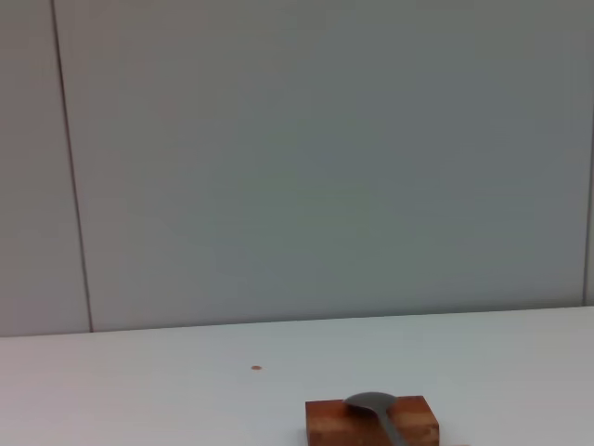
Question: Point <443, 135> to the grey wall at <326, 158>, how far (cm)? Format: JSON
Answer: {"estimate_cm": 9.1}

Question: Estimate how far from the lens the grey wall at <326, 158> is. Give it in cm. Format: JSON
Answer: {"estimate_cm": 43.8}

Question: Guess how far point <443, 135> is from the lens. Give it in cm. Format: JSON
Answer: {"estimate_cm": 43.6}

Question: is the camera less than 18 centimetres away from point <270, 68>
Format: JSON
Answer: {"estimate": false}

